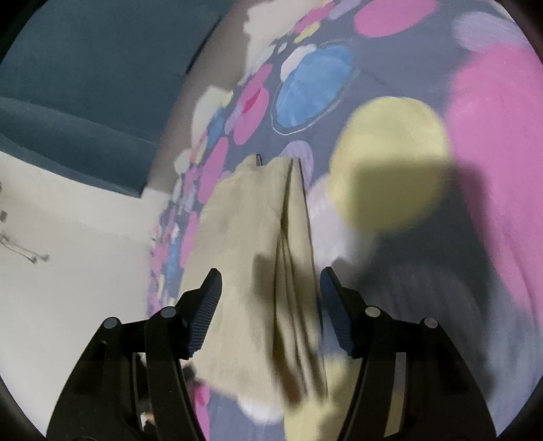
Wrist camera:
- Measure how much further back pixel (188,235) is relative to pixel (291,44).
- 0.154 metres
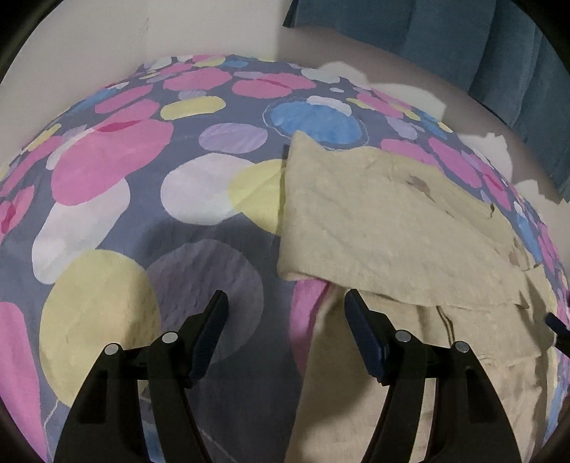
- Measure how much further back pixel (439,119) is relative to pixel (228,419).
- 0.457 metres
